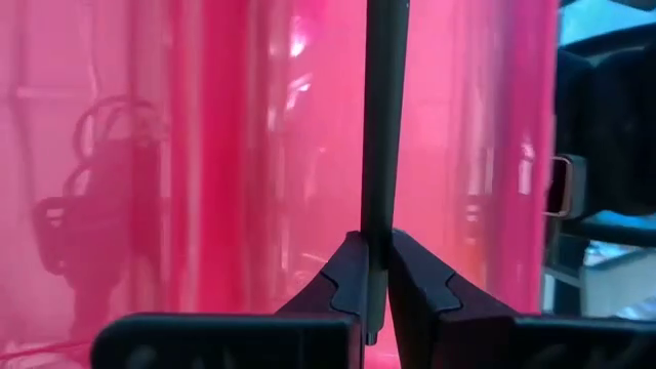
Is the surface at (x=0, y=193) nearer to the camera than the thin dark grey pen at (x=384, y=122), or the other way round? Answer in a sentence.
=> Of the thin dark grey pen at (x=384, y=122) and the surface at (x=0, y=193), the shallower in depth is the thin dark grey pen at (x=384, y=122).
please estimate depth for the surface at (x=62, y=336)
Use centimeters. Answer in a sentence.
=> The camera sees the surface at (x=62, y=336) at a depth of 13.7 cm.
Give me the direct distance from the thin dark grey pen at (x=384, y=122) to the surface at (x=62, y=336). Use centimeters. Answer in a sentence.
=> As the crow flies, the thin dark grey pen at (x=384, y=122) to the surface at (x=62, y=336) is 15.7 cm.
